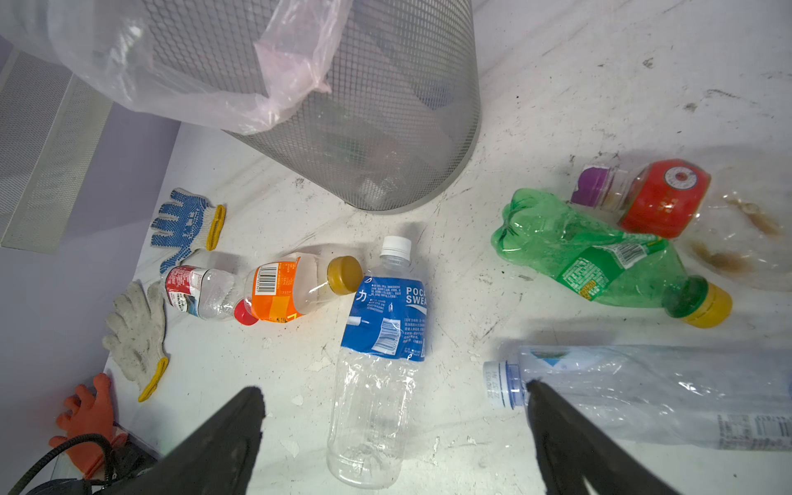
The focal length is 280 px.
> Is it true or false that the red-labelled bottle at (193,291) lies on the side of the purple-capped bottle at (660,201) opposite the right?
true
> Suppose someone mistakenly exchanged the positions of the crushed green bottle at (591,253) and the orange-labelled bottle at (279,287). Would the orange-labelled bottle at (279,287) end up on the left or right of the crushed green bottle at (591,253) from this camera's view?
right
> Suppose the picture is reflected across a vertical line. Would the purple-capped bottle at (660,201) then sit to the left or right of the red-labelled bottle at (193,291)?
left
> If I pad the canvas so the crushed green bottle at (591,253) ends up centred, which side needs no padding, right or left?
left
